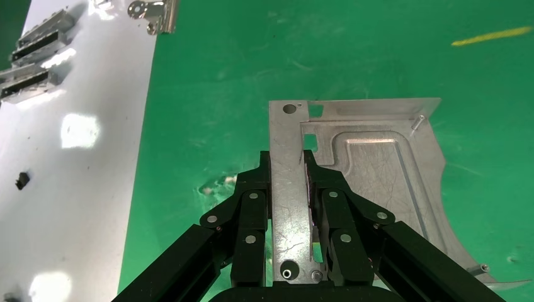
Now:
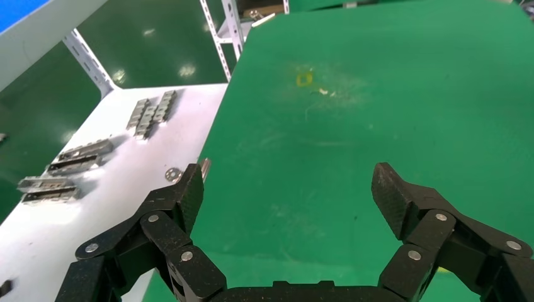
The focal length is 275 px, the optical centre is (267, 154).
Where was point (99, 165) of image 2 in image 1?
[66, 44]
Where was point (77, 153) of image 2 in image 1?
[36, 35]
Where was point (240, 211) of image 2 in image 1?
[231, 33]
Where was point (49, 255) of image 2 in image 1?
[50, 144]
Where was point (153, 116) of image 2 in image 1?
out of view
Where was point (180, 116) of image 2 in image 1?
out of view
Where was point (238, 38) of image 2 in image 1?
out of view
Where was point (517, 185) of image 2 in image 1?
out of view
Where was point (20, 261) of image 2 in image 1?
[26, 155]
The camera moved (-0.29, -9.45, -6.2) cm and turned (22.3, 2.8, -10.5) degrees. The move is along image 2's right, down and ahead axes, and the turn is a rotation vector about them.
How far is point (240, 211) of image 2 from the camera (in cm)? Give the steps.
Same point in image 1: (231, 33)
Lens distortion: small
Without the rotation = (231, 33) rotated by (-22.3, -2.8, 10.5) degrees = (232, 141)
Shift in y = 141 − 211 = -70 px
Pixels from centre = 141 − 154 = -13 px
Depth = (focal length × move down − pixels from centre × move ahead) / shift = (275 × (-9.45) − (-13) × (-6.2)) / (-70) = (-2598.75 − 80.6) / (-70) = -2679.35 / (-70) = 38.3 cm
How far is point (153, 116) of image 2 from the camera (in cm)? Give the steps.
Same point in image 1: out of view, so can't triangulate
Depth ≈ 77.0 cm
